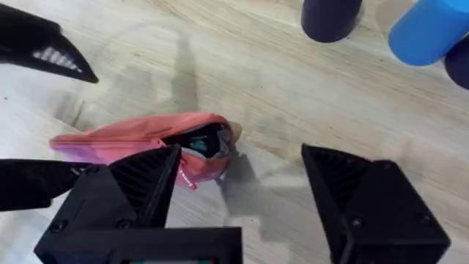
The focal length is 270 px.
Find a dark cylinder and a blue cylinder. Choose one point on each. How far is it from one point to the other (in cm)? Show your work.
Dark cylinder: at (331, 17), depth: about 32.8 cm
Blue cylinder: at (423, 31), depth: about 30.3 cm
Gap across the image: about 9.9 cm
Depth gap = 32.8 - 30.3 = 2.5 cm
Distance = sqrt(gap across the image^2 + depth gap^2) = sqrt(9.9^2 + 2.5^2) = 10.2 cm
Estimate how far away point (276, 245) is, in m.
0.346
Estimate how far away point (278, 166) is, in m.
0.362
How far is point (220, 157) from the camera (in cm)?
32.7
